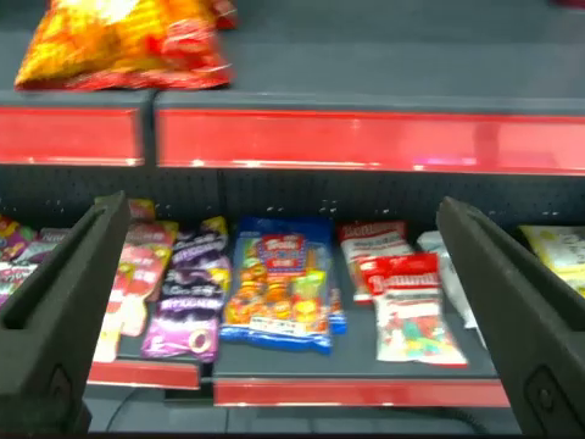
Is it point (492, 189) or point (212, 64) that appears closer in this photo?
point (212, 64)

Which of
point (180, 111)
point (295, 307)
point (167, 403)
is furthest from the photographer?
point (167, 403)

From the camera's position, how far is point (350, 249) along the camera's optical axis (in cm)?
58.3

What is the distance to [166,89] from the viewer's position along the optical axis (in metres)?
0.247

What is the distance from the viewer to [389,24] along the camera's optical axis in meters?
0.348

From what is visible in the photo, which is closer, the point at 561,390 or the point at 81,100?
the point at 561,390

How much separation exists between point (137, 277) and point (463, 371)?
421 mm

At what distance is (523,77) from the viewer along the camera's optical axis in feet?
0.924

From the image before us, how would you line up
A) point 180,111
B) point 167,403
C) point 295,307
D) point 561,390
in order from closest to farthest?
point 561,390 < point 180,111 < point 295,307 < point 167,403

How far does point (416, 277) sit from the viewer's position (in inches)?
21.28

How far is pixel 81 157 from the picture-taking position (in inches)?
9.42

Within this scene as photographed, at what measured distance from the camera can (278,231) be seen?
57.5 cm

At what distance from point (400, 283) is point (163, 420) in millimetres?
484

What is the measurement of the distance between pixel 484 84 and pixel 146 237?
0.464 meters

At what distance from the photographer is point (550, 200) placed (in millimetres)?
634

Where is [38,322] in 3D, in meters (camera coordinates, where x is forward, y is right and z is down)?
(0.073, -0.049, 0.020)

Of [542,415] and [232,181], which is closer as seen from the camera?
[542,415]

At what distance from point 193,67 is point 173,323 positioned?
13.21 inches

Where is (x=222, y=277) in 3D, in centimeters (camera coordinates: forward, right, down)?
(52.8, -9.4, 7.8)

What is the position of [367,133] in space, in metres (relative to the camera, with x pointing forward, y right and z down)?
(0.242, 0.044, -0.051)

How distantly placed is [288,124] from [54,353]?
0.622 feet

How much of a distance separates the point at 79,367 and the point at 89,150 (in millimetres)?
190

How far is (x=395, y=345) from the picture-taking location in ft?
1.603
